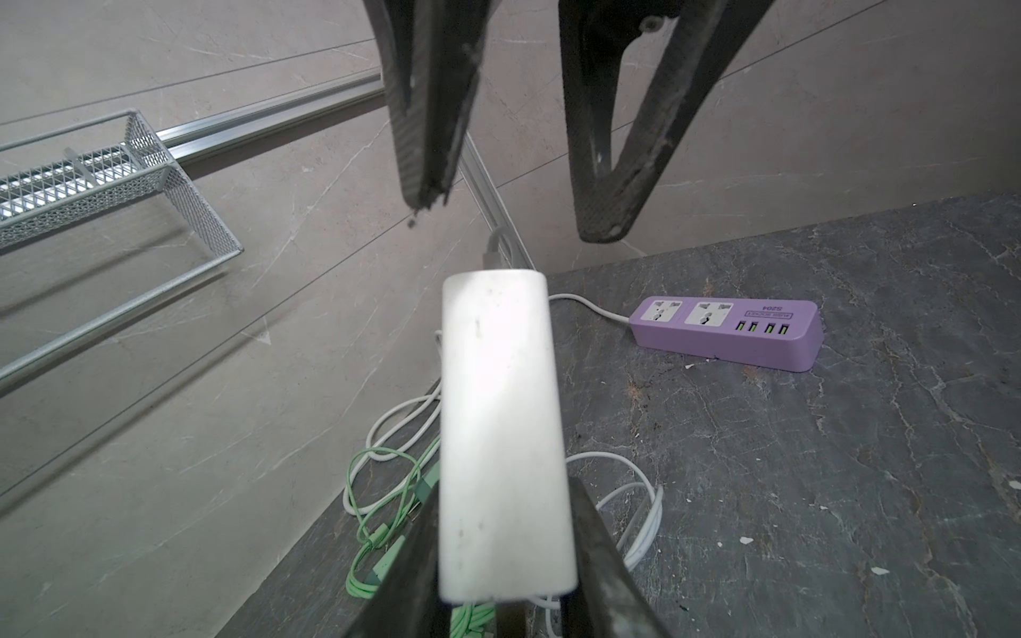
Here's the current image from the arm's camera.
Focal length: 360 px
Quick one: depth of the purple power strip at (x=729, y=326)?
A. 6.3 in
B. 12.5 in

B

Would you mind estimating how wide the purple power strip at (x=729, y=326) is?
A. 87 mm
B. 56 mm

B

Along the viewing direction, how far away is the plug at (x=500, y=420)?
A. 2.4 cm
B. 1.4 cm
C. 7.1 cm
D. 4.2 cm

C

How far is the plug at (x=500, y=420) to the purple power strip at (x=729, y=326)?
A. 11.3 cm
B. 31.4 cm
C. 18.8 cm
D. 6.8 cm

B

